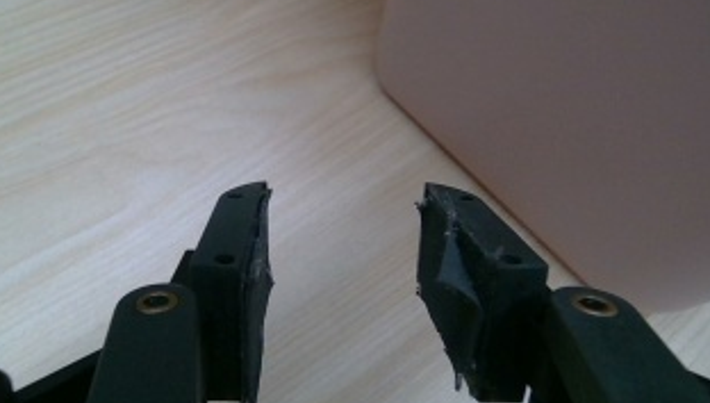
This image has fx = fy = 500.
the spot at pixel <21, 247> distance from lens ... 16.0 centimetres
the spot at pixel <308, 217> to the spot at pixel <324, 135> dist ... 3.8 centimetres
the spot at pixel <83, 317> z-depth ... 15.3 centimetres
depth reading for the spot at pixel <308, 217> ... 18.2 centimetres
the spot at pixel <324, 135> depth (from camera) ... 20.1 centimetres
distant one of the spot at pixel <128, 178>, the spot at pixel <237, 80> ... the spot at pixel <237, 80>
